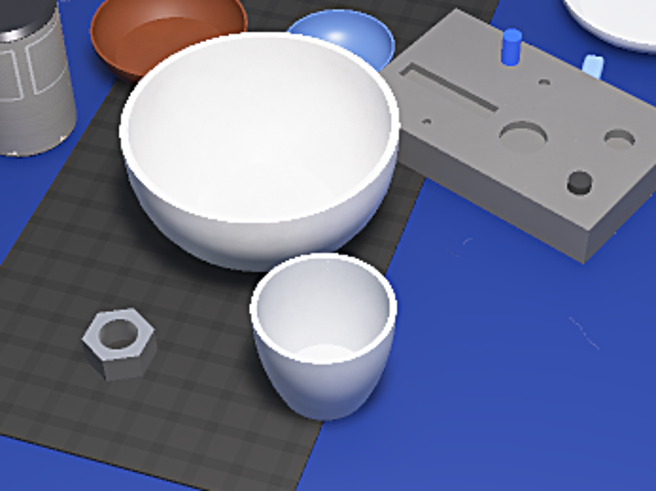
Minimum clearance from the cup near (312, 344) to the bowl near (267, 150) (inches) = 0.8
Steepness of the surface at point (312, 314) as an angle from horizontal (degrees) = 76
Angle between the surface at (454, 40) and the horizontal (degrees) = 0
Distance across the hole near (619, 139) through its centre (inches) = 0.8
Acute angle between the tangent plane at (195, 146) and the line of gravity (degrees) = 38
